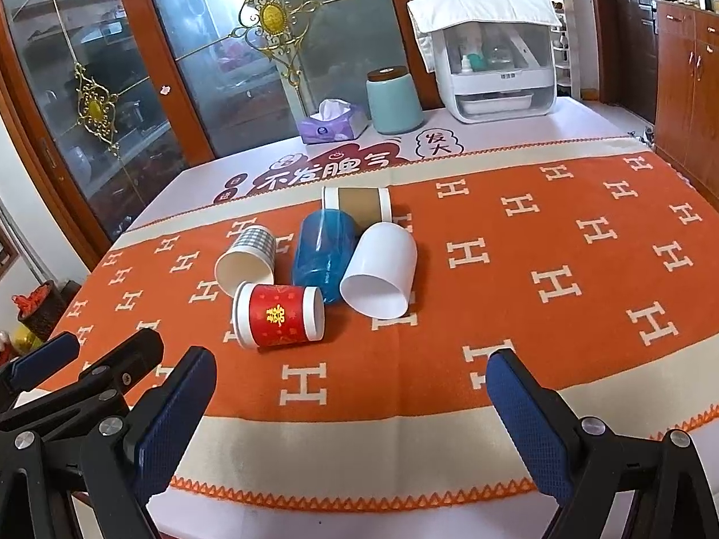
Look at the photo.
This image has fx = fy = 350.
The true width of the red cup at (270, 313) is 2 inches.
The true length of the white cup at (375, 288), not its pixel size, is 4 inches.
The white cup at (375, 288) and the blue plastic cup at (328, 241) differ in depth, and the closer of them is the white cup.
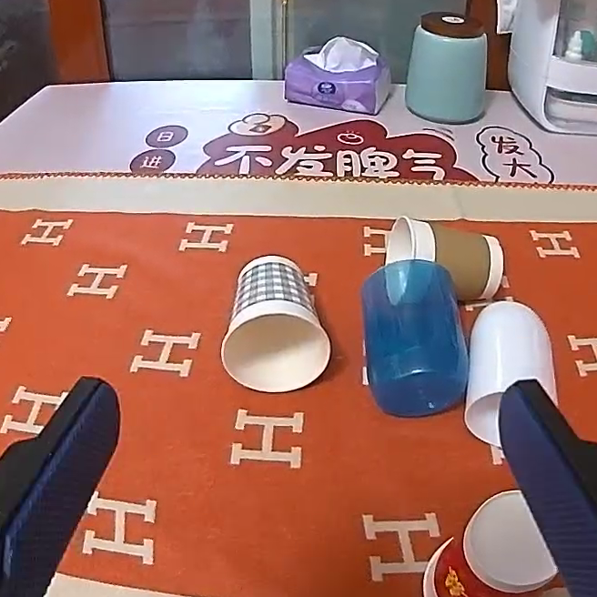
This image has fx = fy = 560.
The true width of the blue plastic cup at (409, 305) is 3 inches.
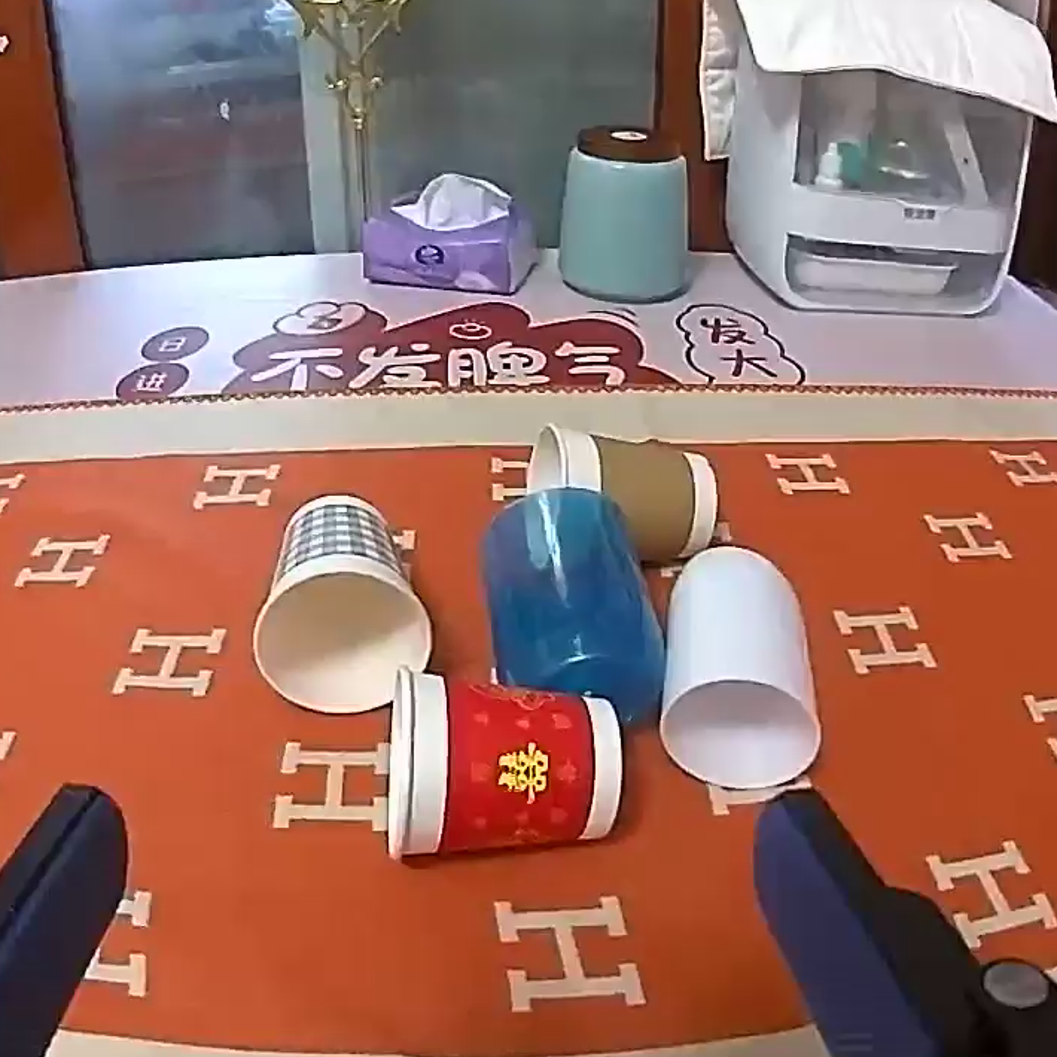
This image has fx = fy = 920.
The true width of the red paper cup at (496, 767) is 2 inches.
